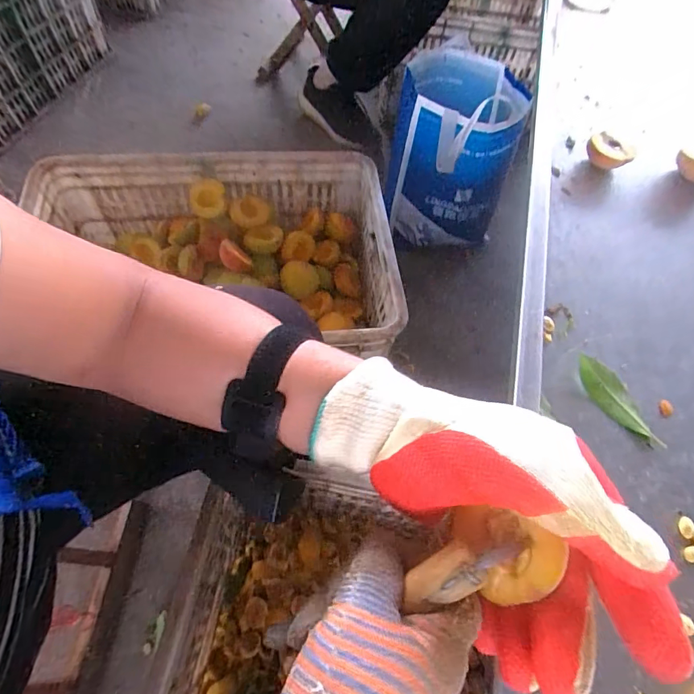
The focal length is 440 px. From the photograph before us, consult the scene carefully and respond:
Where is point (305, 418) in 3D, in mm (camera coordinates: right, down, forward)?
(-24, 42, 259)

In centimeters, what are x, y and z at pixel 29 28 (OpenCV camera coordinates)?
(-79.8, -80.3, 111.7)

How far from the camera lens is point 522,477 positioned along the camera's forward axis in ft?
0.655

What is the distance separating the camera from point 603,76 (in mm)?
738

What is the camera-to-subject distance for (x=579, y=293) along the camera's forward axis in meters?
0.483

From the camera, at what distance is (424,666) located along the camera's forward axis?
192 millimetres

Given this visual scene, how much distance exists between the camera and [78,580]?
2.010 feet

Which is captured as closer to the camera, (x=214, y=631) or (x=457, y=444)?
(x=457, y=444)

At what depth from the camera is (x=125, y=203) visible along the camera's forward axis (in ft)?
2.494

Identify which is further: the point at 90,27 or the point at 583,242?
the point at 90,27

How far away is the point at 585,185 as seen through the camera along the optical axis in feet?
1.901

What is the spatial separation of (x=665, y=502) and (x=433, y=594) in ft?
0.928

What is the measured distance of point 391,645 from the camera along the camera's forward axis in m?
0.193

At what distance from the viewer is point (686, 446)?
1.332 ft

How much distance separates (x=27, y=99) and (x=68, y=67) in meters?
0.254

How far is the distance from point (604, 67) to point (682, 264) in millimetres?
441

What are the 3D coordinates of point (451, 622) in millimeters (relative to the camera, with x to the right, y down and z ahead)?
(49, 130, 210)

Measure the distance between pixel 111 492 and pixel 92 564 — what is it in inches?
12.39

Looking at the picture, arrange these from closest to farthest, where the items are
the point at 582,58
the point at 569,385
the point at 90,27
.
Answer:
1. the point at 569,385
2. the point at 582,58
3. the point at 90,27

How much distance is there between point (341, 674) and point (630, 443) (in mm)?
342

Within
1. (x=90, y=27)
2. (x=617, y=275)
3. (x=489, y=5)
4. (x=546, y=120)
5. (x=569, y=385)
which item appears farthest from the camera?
(x=489, y=5)

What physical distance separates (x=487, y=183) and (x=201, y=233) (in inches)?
21.88

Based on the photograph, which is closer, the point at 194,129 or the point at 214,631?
the point at 214,631
